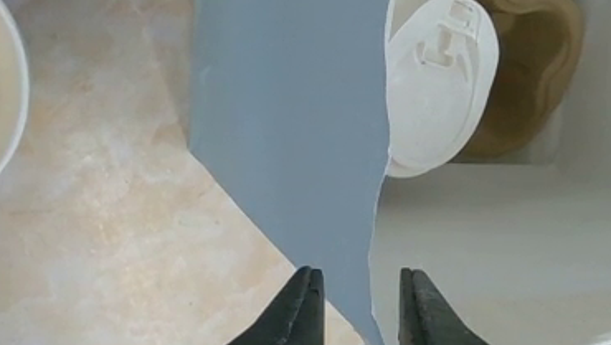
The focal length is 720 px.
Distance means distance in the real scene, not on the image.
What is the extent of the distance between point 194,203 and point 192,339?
0.274 ft

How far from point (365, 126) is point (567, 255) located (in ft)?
0.54

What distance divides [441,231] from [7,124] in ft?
0.61

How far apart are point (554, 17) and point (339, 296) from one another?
276 millimetres

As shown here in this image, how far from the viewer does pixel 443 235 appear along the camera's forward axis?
31.9cm

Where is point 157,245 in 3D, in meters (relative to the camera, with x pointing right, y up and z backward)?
(-0.083, -0.042, -0.415)

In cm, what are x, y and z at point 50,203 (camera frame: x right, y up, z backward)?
(-13.5, -1.7, -39.0)

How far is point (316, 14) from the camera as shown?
8.17 inches

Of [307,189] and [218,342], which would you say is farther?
[218,342]

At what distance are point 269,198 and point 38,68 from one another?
0.19 metres

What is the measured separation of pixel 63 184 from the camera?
39.1 centimetres

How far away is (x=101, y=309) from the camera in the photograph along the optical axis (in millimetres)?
411

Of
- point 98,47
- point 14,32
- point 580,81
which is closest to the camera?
point 14,32

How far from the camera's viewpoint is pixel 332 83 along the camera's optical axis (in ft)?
0.63

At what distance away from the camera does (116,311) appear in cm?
41.4

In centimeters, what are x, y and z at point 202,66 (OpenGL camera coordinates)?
(-5.3, 5.5, -37.8)

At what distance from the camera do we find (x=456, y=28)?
1.008 ft

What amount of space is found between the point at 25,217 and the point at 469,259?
0.24 m

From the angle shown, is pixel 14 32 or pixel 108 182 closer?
pixel 14 32

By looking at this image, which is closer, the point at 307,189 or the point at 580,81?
the point at 307,189

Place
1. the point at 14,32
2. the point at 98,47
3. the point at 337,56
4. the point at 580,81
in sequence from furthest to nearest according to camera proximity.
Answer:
the point at 580,81, the point at 98,47, the point at 14,32, the point at 337,56

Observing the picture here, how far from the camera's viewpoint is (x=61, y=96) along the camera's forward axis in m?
0.38

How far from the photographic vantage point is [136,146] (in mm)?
399
